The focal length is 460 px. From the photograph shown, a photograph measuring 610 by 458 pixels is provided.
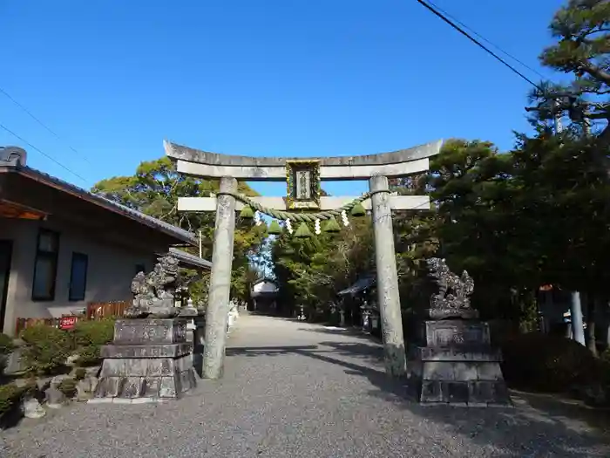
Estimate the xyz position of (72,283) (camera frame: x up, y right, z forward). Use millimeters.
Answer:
(-1388, -5870, 11508)

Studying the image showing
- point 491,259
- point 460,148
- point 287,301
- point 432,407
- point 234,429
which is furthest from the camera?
point 287,301

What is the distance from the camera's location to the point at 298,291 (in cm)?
4269

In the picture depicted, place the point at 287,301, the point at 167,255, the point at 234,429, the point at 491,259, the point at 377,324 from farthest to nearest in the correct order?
the point at 287,301
the point at 377,324
the point at 491,259
the point at 167,255
the point at 234,429

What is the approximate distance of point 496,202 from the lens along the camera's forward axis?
11.4 meters

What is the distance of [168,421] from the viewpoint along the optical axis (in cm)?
651

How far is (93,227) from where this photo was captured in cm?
1213

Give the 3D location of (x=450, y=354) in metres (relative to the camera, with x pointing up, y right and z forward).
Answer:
(-2.09, 2.44, 7.60)

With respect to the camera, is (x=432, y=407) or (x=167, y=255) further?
(x=167, y=255)

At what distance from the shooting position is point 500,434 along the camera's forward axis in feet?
19.3

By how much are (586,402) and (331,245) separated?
102ft

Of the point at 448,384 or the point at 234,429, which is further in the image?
the point at 448,384

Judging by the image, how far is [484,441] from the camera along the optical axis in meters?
5.59

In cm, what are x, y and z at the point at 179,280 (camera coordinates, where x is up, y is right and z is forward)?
(-103, -253, 916)

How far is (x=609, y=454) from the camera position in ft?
16.6

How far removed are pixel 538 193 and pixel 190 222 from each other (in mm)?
27771

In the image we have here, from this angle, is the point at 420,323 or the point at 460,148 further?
the point at 460,148

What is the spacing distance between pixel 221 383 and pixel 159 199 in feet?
79.9

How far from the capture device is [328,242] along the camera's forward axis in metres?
39.3

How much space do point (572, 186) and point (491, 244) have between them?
301cm

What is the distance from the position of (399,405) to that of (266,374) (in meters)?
4.13

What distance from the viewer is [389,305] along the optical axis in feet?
33.8

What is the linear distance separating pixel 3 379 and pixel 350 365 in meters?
7.80
